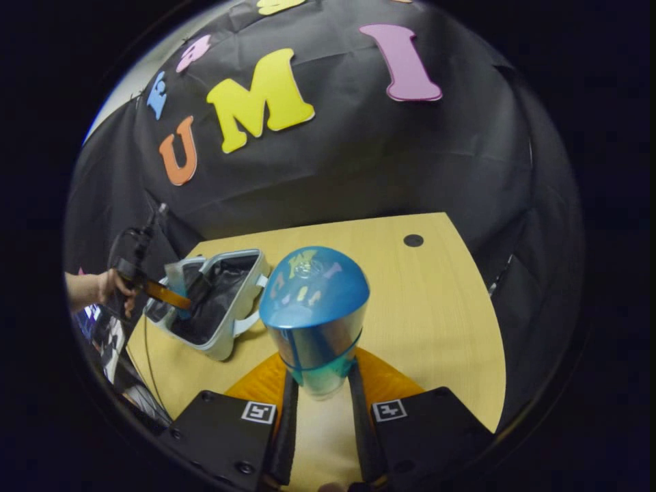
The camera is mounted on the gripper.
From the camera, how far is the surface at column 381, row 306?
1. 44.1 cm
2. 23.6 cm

1

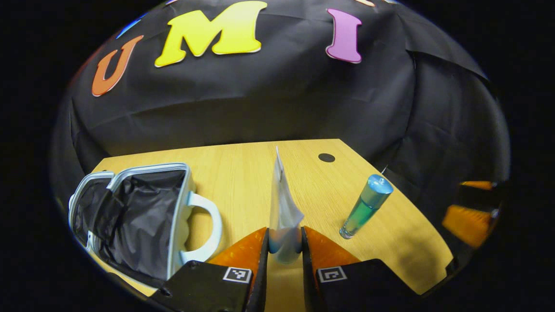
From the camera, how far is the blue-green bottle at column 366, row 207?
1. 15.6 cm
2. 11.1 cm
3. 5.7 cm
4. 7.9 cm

1

